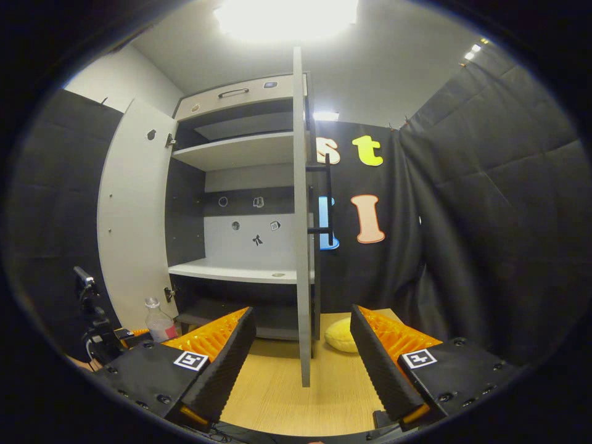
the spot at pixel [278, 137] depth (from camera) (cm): 51.0
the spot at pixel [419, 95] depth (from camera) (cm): 122.4
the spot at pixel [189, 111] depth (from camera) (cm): 53.2
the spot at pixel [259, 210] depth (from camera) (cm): 76.2
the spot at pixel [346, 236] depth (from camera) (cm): 99.4
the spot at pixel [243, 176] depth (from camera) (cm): 76.9
